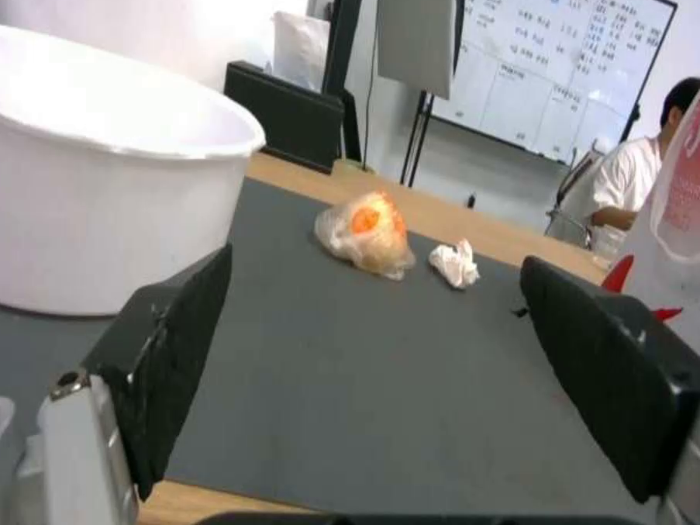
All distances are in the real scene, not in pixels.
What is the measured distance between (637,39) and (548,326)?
137.29 inches

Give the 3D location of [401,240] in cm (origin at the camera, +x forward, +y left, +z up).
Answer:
(40.2, -5.5, 1.7)

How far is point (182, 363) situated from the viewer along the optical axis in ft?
0.31

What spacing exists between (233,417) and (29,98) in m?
0.26

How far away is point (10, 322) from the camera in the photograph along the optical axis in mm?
204

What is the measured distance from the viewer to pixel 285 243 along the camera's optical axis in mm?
389

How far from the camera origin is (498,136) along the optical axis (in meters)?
2.88

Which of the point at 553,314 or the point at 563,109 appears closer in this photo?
the point at 553,314

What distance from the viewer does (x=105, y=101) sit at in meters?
0.34

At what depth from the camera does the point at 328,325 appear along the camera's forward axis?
0.990 ft

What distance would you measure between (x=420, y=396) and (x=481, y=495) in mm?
66

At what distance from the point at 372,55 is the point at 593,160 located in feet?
5.00

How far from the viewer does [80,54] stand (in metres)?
0.33

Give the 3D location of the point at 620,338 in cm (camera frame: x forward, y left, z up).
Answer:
(8.4, -6.1, -1.3)

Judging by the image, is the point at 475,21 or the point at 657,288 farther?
the point at 475,21

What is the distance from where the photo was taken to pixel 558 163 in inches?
122.11

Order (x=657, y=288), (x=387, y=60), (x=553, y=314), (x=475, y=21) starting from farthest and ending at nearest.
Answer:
(x=475, y=21), (x=387, y=60), (x=657, y=288), (x=553, y=314)

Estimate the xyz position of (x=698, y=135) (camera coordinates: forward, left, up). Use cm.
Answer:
(34.1, -31.4, 8.6)

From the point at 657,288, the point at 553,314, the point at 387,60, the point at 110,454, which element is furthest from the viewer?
the point at 387,60

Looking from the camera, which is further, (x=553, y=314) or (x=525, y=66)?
(x=525, y=66)

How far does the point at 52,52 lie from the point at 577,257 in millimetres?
880

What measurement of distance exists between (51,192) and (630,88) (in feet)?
11.79

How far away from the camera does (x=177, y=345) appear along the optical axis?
9.1 centimetres
